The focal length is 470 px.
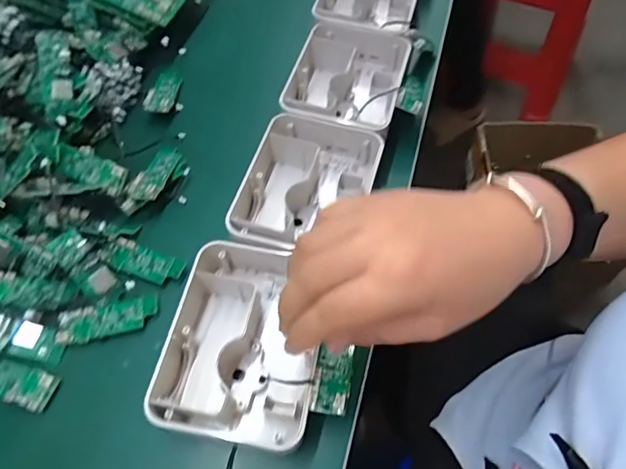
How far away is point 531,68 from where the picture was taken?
1.290 meters

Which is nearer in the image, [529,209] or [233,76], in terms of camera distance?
[529,209]

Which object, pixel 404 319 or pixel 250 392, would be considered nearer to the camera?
pixel 404 319

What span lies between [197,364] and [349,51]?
0.314 m

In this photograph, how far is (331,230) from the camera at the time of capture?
0.253 meters

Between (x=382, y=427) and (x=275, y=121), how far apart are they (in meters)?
0.444

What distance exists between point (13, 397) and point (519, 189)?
35.1 centimetres

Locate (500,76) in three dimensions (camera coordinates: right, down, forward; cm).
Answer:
(54.2, -45.6, 133.7)

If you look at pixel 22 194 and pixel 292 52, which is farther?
pixel 292 52

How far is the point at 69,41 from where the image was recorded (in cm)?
42.9

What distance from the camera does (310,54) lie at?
0.466 metres

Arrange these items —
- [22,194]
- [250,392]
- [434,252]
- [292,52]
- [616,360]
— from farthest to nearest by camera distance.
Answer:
[292,52]
[22,194]
[250,392]
[616,360]
[434,252]

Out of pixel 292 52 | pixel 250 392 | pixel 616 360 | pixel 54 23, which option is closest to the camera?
pixel 616 360

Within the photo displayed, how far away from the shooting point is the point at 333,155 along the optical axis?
42.1cm

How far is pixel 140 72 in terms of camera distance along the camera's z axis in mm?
462

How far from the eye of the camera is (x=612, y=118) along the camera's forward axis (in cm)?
163.0

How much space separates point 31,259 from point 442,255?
304 mm

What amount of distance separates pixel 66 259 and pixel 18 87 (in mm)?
194

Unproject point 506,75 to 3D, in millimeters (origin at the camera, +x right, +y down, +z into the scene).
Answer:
(556, -457, 1328)

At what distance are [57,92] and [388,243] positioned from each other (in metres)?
0.333

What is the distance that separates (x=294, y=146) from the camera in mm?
394

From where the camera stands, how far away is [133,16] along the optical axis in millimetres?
467

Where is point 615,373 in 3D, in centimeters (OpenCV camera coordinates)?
(16.7, 7.7, 25.2)
